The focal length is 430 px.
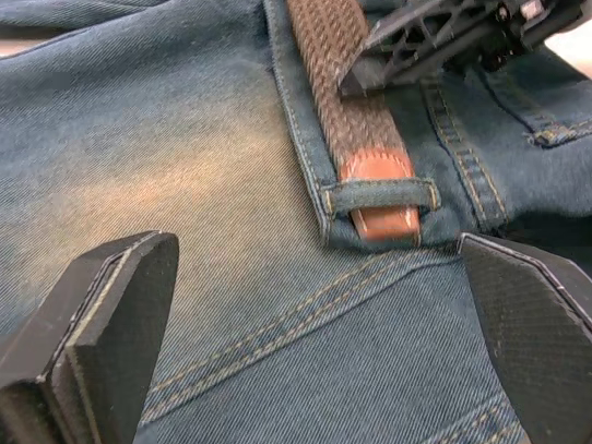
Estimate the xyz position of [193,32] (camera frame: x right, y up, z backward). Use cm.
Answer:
(-5.1, 9.5, -21.6)

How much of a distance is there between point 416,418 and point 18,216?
169 millimetres

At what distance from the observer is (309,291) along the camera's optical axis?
0.549 feet

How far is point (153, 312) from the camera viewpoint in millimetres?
82

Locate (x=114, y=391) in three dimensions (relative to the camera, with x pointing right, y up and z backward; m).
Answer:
(-0.027, -0.025, -0.064)

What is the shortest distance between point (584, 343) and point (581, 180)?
128 mm

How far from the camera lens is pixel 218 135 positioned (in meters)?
0.197

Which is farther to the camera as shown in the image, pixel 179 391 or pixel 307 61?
pixel 307 61

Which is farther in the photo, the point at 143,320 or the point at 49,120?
the point at 49,120

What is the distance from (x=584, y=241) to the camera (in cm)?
18.2

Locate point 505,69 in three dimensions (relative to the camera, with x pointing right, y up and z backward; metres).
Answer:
(0.105, 0.077, -0.215)

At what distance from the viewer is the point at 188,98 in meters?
0.207

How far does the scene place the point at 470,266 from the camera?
0.099 metres

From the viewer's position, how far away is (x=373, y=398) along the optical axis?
144 mm

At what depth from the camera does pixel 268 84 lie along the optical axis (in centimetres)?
21.5

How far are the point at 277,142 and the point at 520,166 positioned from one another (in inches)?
4.12

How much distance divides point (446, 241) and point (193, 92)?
0.447 feet

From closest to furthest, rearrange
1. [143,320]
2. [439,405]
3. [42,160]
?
[143,320] → [439,405] → [42,160]

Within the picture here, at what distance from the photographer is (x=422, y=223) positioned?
0.176 metres

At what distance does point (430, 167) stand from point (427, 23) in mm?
59

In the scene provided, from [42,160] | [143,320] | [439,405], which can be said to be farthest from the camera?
[42,160]

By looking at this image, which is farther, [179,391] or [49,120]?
[49,120]
